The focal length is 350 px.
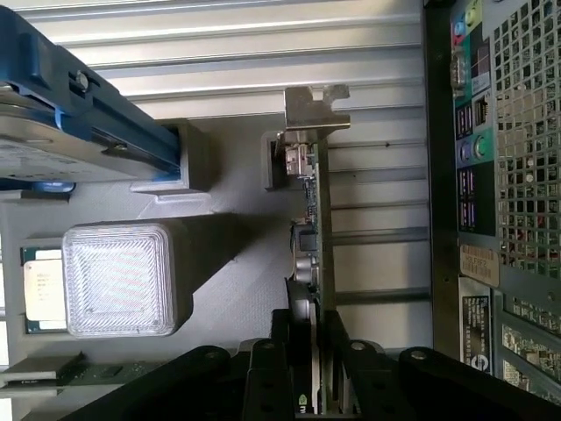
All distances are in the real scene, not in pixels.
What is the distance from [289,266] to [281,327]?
0.311 feet

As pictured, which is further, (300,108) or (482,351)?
(482,351)

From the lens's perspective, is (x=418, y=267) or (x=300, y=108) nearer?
(x=300, y=108)

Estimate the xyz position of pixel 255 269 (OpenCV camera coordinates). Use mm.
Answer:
(-16, 35, 221)

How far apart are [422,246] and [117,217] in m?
0.20

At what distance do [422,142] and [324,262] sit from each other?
126 mm

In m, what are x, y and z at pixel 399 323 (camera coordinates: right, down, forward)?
(0.079, 0.072, 0.226)

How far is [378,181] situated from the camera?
0.742 ft

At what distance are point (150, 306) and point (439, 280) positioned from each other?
179 millimetres

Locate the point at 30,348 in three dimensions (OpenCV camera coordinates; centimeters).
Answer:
(-16.2, 8.7, 22.1)

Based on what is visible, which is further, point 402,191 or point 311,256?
point 402,191

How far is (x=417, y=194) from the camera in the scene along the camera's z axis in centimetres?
22.4

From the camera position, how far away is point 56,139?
111 mm

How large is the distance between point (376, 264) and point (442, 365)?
0.440 feet

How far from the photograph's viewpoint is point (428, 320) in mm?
225

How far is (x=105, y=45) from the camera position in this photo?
0.758 feet

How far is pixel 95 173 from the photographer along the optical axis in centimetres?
18.1

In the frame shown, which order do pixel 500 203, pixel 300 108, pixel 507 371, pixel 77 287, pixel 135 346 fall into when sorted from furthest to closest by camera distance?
pixel 135 346
pixel 507 371
pixel 500 203
pixel 300 108
pixel 77 287

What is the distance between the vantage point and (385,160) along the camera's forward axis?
22.5 cm

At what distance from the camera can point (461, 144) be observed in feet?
0.65

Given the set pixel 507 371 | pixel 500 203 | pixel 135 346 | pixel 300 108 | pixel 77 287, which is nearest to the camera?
pixel 77 287

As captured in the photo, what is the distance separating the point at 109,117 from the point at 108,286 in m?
0.06

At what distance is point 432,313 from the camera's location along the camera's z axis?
20.9cm
